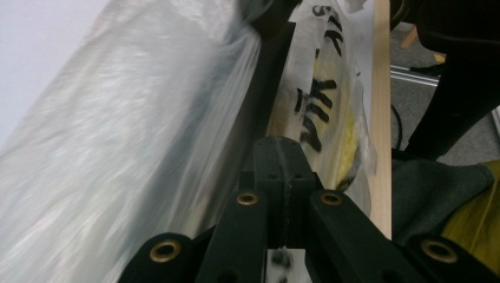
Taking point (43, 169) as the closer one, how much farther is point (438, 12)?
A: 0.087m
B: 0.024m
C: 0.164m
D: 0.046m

A

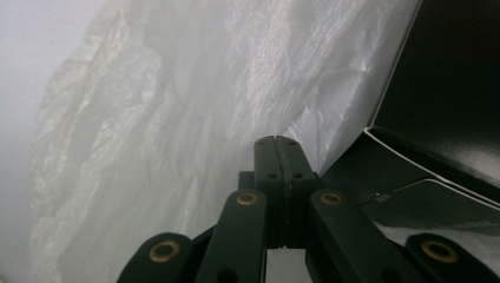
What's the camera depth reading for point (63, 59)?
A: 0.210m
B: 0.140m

B

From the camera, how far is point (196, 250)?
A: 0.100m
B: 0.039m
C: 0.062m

C

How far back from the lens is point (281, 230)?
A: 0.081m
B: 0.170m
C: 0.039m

A

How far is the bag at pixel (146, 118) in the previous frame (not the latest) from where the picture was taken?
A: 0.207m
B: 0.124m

A

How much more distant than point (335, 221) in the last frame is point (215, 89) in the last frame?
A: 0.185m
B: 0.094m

B

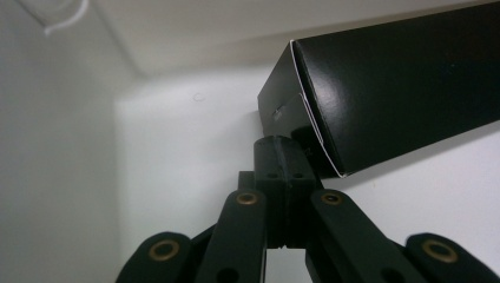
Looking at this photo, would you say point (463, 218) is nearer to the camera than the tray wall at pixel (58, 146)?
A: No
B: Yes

A

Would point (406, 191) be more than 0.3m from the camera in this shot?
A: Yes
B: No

B

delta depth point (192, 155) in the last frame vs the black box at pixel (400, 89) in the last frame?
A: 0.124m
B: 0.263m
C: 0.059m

C

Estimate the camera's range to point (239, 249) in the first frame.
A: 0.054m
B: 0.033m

A

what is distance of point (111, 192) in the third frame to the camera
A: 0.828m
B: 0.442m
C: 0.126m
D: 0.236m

C

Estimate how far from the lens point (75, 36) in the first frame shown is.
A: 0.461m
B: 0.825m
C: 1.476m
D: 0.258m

D

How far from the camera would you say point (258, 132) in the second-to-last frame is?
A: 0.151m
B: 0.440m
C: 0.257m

A

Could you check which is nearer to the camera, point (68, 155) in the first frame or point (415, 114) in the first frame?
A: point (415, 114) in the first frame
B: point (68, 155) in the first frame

B

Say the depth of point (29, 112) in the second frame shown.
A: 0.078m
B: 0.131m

B

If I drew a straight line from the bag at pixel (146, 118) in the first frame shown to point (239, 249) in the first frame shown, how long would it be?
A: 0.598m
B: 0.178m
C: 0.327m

B

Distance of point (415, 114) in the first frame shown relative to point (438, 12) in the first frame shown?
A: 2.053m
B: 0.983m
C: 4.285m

B

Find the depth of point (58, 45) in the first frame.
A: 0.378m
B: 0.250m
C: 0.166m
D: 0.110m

B

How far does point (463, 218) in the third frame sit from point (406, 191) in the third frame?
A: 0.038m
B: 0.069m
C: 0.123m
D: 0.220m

A

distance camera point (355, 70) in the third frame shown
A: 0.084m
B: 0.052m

A

